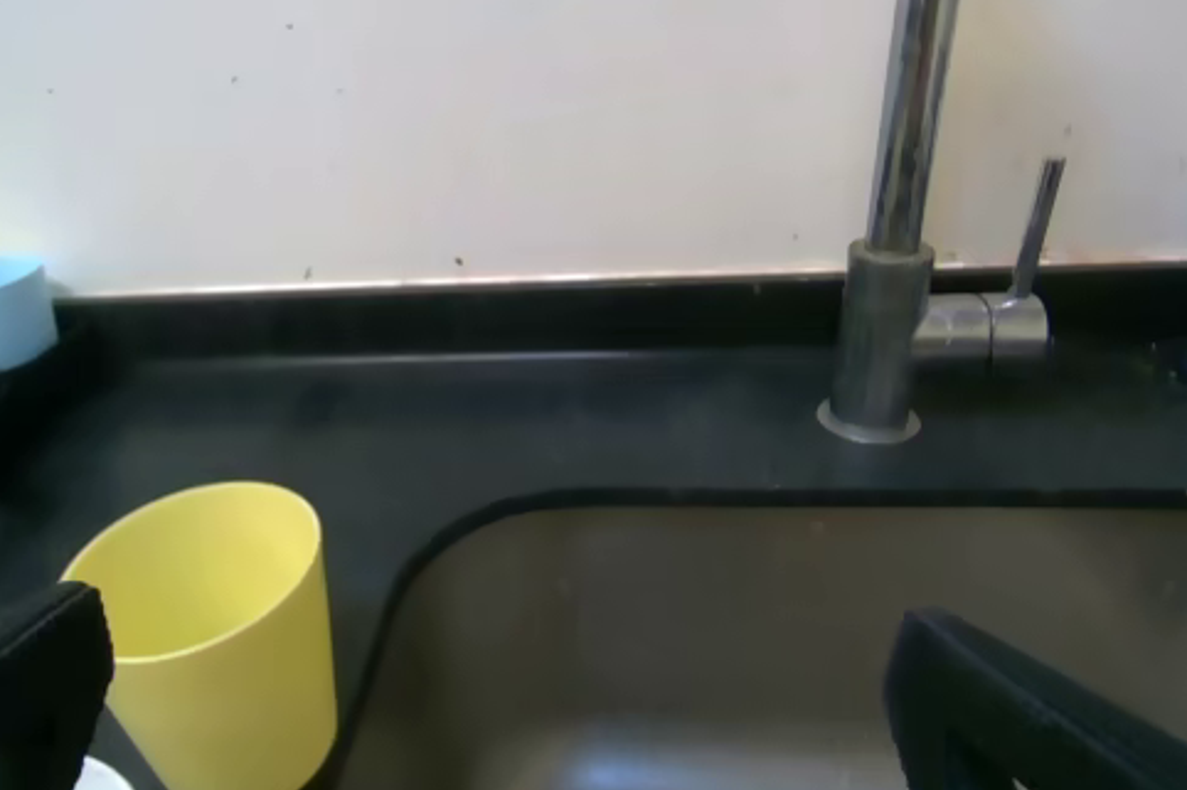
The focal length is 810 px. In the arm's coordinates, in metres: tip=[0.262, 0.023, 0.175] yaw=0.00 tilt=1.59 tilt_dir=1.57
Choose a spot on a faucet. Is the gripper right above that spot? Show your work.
Faucet: pixel (905, 183)
Spot straight below the gripper: below the picture
Error right in the picture ≈ 0.163 m
Error up in the picture ≈ 0.273 m
Picture right, in the arm's axes = (cos(yaw), sin(yaw)) = (cos(0.00), sin(0.00)) = (1.000, 0.000)
Picture up, in the arm's axes = (-sin(yaw), cos(yaw)) = (0.000, 1.000)
Move = error right · picture right + error up · picture up = 0.163 · (1.000, 0.000) + 0.273 · (0.000, 1.000) = (0.163, 0.273) m
Goal = tip + move = (0.262, 0.023) + (0.163, 0.273) = (0.425, 0.296) m
Distance to move = √(0.163² + 0.273²) = 0.318 m
Lined up (within 0.02 m)? 0.318 ≥ 0.02, so no
